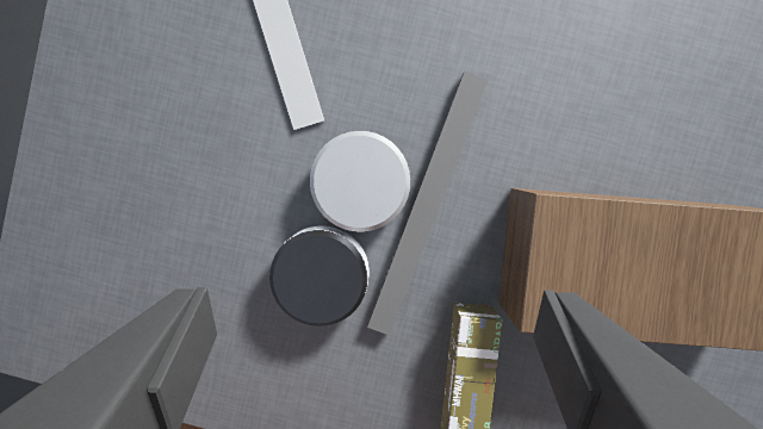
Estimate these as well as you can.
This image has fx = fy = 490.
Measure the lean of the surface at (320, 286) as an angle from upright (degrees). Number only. 90
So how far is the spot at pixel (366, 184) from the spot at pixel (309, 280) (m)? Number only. 0.096
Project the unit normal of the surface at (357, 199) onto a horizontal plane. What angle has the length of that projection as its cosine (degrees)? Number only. 90
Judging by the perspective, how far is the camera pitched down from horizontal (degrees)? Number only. 84
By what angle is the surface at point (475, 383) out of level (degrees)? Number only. 0
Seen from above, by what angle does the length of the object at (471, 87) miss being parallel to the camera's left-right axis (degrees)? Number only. 70
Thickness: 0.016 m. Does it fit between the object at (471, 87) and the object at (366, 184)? No
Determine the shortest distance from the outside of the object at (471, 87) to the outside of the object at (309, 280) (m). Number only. 0.013
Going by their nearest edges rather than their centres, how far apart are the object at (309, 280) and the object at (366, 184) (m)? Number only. 0.006
